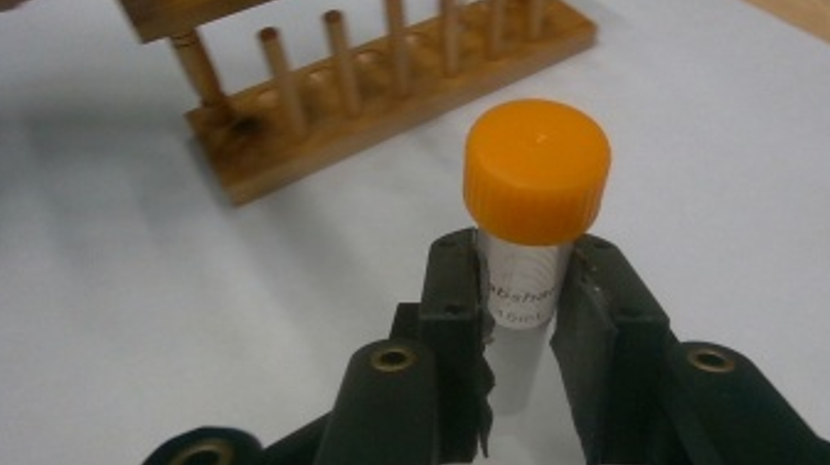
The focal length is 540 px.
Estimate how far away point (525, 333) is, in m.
0.10
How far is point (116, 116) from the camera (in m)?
0.31
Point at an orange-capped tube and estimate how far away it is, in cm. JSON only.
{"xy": [538, 143], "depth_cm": 6.3}
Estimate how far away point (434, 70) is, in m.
0.30
